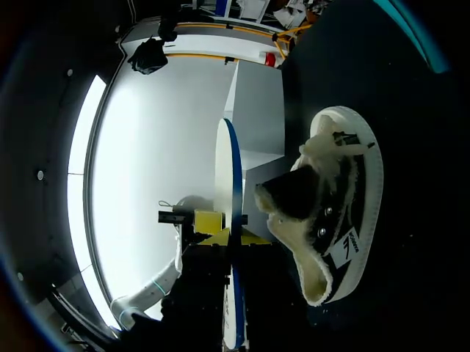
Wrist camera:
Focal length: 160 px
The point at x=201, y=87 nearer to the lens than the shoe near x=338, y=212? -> no
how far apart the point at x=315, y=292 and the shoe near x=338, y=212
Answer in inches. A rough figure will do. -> 4
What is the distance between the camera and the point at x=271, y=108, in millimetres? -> 380
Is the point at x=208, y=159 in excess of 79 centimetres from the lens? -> yes
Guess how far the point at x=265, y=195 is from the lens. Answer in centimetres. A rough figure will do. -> 14
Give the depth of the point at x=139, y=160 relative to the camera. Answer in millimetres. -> 1517
